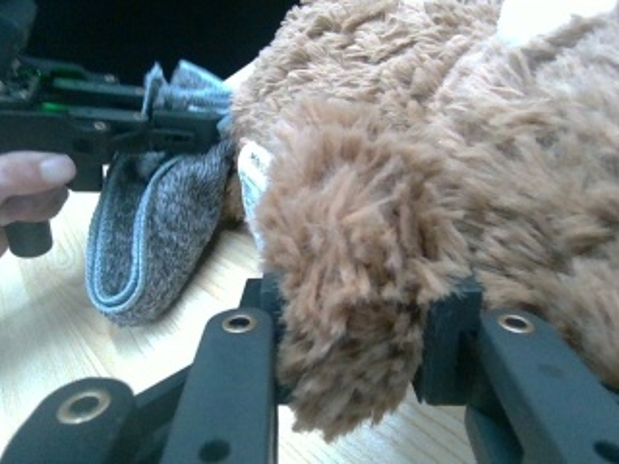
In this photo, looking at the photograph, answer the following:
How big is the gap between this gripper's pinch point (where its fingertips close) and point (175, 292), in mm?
161

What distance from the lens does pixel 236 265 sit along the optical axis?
25.4 centimetres

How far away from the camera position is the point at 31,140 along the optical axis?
193 millimetres

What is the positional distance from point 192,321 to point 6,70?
150 millimetres

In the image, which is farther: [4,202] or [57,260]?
[57,260]

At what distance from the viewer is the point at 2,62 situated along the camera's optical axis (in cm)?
19.1

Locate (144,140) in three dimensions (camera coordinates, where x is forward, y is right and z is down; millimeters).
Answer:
(218, -86, -48)

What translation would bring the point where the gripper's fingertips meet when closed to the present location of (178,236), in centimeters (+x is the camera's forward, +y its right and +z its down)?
(12.3, -8.3, -0.6)

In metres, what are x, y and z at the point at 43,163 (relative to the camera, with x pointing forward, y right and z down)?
(0.196, -0.124, -0.032)

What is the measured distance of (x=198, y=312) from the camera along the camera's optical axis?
0.778ft

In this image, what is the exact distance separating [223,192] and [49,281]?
0.611 feet

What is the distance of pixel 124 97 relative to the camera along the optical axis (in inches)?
8.81

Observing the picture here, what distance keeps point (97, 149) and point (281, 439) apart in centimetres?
15.8

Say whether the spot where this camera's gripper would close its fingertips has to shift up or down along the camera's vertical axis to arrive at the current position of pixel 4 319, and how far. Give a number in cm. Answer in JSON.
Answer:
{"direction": "down", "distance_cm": 5.8}

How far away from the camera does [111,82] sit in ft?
0.78

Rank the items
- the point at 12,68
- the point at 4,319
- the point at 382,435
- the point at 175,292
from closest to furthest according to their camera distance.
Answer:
the point at 382,435
the point at 12,68
the point at 175,292
the point at 4,319

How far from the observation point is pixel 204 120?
0.753 feet

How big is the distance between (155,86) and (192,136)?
0.03 m

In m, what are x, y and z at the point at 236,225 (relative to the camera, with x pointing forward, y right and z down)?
(0.288, -0.049, -0.005)

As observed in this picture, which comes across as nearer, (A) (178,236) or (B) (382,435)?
(B) (382,435)

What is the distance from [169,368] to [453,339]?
174mm

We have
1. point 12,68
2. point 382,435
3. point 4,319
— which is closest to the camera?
point 382,435

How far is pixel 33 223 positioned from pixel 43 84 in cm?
7.6

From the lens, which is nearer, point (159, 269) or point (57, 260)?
point (159, 269)

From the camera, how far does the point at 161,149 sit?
230 mm

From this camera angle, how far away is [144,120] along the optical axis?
0.21 m
